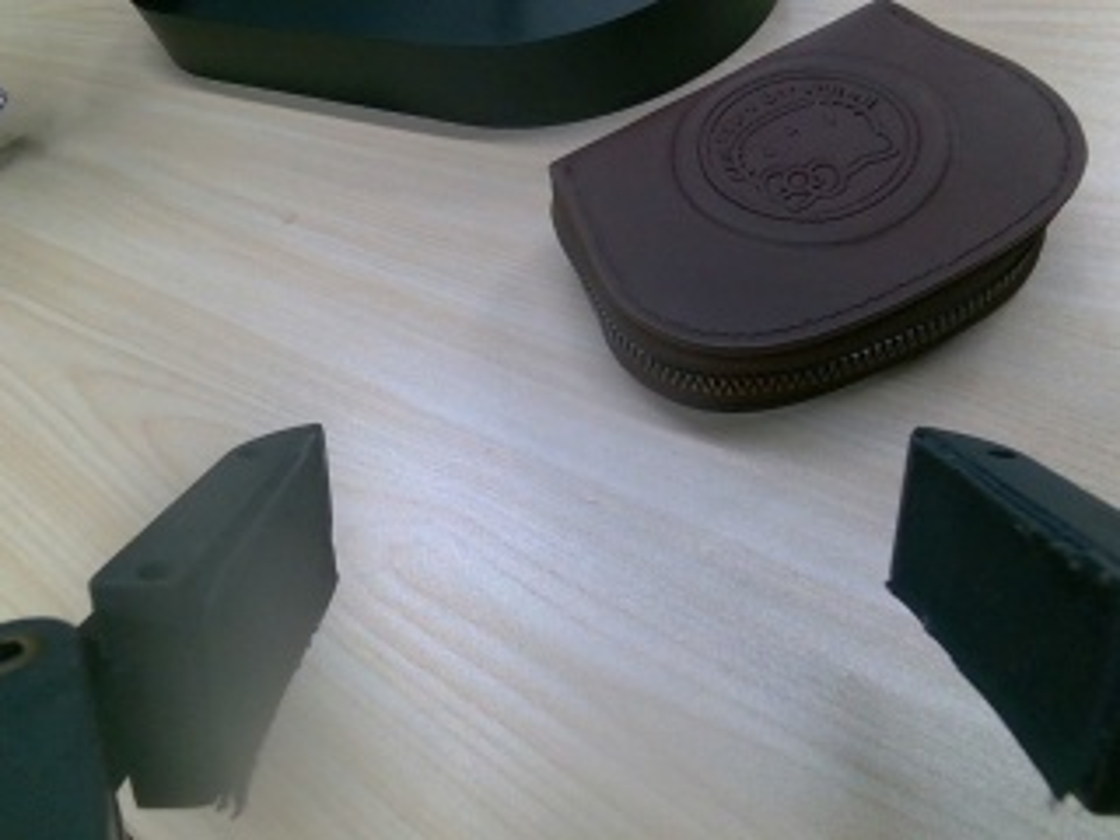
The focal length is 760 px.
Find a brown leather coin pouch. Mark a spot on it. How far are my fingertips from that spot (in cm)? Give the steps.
Where the fingertips would meet: pixel (604, 463), depth ≈ 11.2 cm
Brown leather coin pouch: pixel (799, 222), depth ≈ 16.2 cm
Ahead = object depth − fingertip depth = 16.2 − 11.2 = 5.0 cm
Right of the fingertips ≈ 4.5 cm
Down from the fingertips ≈ -4.8 cm
Straight-line distance = √(ahead² + right² + down²) = √(5.0² + 4.5² + (-4.8)²) = 8.3 cm
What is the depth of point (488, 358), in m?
0.20
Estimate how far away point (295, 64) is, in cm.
27.9
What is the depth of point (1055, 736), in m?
0.07
